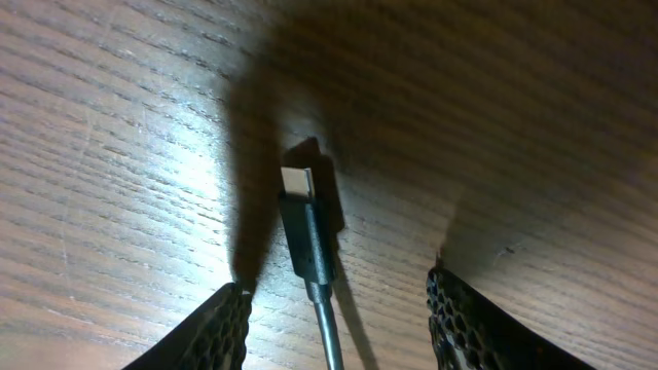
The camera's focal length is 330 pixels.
In the real scene, the surface at (101, 196) and the surface at (32, 85) are separated by 2.8 cm, point to point.
The surface at (384, 150) is at a depth of 7.6 cm.
Relative to the camera, the surface at (32, 85) sits at a depth of 6.9 cm.
The camera sees the surface at (394, 176) at a depth of 7.9 cm.
The z-distance from the camera to the surface at (384, 230) is 8.8 cm.
From the lens, the surface at (129, 238) is about 9.1 cm away.
Measured point to point, the surface at (384, 230) and the surface at (394, 176) are 1.6 cm apart.
